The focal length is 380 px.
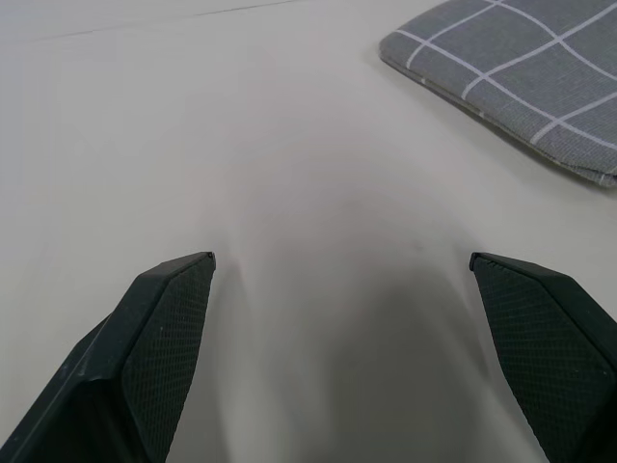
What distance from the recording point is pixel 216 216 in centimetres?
12.5

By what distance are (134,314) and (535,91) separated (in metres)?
0.15

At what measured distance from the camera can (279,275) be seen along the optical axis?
112mm

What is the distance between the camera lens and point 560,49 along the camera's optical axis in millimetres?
153

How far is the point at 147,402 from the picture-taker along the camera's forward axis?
6.2 cm

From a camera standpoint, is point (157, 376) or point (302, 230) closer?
point (157, 376)

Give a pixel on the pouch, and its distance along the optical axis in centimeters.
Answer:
[521,78], 14.6 centimeters

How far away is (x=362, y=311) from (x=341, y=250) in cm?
2.1

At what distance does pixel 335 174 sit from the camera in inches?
5.32

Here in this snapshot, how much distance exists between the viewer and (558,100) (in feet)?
0.44

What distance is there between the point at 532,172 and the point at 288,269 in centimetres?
9.4

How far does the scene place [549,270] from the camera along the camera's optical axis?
0.08 metres

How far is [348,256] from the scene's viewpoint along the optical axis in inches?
4.51

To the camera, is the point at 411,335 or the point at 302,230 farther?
the point at 302,230

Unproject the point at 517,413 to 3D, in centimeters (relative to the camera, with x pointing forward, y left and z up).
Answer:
(8.7, -4.8, -4.1)

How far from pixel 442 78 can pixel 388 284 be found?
0.10 metres

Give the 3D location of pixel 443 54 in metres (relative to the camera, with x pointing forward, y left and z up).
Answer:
(0.162, -0.058, 0.077)

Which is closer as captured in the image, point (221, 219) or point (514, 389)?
point (514, 389)
